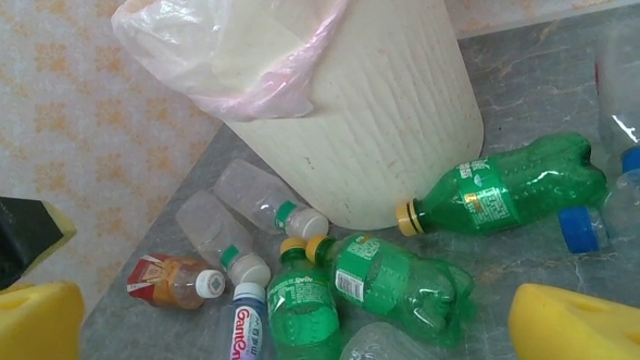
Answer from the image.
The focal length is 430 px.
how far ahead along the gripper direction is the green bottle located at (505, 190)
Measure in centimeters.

21.2 cm.

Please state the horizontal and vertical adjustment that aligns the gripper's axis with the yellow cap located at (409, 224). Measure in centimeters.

10.0 cm to the right / 15.8 cm down.

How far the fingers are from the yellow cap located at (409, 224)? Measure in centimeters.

30.5 cm.

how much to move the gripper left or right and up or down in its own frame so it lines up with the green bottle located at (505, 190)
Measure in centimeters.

16.2 cm to the right / 10.4 cm down.

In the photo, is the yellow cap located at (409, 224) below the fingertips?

No.

